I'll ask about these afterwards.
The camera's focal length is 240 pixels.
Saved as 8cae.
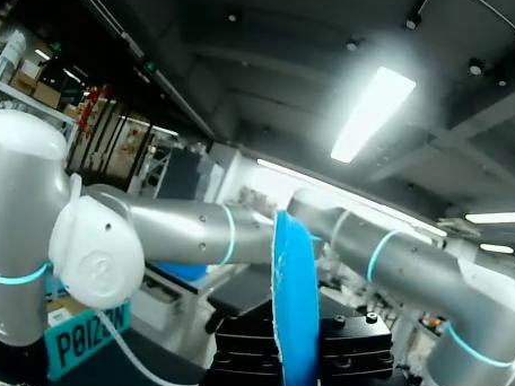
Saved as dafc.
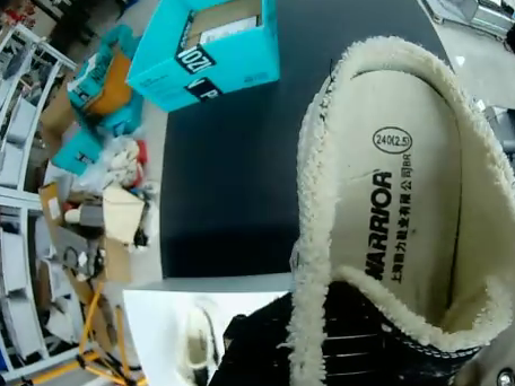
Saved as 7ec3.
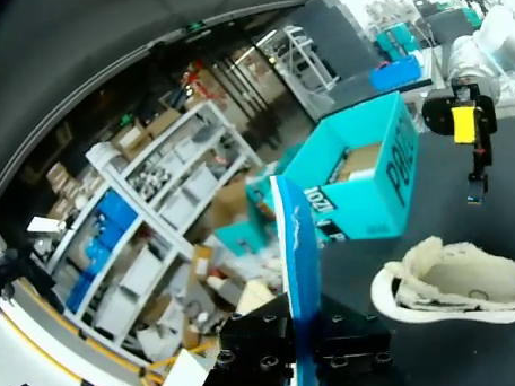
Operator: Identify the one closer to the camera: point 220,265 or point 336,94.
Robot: Point 336,94.
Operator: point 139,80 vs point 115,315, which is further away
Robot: Point 139,80.
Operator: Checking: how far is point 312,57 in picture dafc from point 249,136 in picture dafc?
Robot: 0.23 metres.
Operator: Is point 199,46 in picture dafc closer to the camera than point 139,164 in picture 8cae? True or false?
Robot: True.
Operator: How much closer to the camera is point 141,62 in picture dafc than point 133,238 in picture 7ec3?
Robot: 1.52 metres.
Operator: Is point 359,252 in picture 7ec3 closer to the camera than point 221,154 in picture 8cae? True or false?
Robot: True.
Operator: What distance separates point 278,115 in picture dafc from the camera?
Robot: 0.45 metres.
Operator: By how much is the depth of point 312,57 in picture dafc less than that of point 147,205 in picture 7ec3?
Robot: 1.43 metres.
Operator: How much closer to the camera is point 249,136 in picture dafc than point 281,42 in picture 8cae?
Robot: 2.18 metres.
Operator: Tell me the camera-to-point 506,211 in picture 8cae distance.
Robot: 2.12 metres.
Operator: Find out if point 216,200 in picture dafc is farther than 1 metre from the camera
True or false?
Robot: False.
